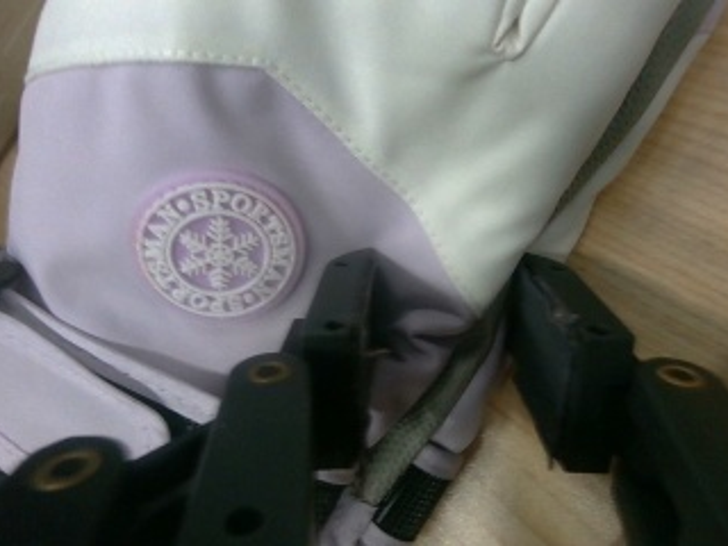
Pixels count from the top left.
Estimate how far from the lens the round snowflake badge located at (x=219, y=251) is.
10.6 cm
What distance is the surface at (x=549, y=174) from the camera at?
8.8 cm
How far would I have to move to get from the round snowflake badge located at (x=219, y=251) to the surface at (x=583, y=513) in a straight line?
9.4 cm
What's the camera's distance to the surface at (x=271, y=26)?
9.0 cm
Would you say the surface at (x=89, y=497) lies more than 3 cm from where the camera is? Answer yes or no.
yes
distance camera the surface at (x=233, y=240)
10.4 cm
Find the distance between the surface at (x=624, y=153) and the camera.
10.6 cm
Quick one: depth of the surface at (x=583, y=513)?
10.1 cm
